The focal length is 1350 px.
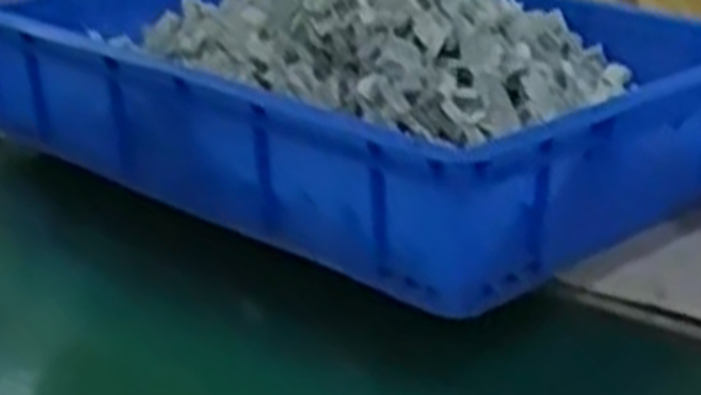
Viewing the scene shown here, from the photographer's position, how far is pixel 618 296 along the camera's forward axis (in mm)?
907

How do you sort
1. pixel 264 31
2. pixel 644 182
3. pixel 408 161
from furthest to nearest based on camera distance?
pixel 264 31
pixel 644 182
pixel 408 161

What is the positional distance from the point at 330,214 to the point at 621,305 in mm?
206

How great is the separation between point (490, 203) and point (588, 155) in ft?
0.289

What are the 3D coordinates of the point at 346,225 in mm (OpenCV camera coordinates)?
(-3, 18, 906)

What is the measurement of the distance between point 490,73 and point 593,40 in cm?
14.8

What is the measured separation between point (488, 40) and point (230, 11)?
0.740ft

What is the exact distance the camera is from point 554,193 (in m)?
0.876

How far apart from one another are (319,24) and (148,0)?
0.216 m

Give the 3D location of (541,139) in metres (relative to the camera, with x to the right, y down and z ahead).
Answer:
(0.122, -0.037, 0.856)

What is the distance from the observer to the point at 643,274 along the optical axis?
0.930 meters

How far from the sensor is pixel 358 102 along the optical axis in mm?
997

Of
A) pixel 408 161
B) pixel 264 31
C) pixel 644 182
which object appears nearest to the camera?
pixel 408 161

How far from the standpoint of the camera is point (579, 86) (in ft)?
3.606

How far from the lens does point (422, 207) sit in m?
0.858

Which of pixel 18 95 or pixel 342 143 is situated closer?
pixel 342 143

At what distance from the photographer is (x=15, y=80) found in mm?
1073

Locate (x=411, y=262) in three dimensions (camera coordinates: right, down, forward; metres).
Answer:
(0.040, 0.042, 0.879)

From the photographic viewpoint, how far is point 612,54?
1.152 metres

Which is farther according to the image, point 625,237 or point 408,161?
point 625,237

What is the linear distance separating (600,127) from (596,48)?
0.257 meters

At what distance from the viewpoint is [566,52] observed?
1089 millimetres

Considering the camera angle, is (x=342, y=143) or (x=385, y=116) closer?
(x=342, y=143)
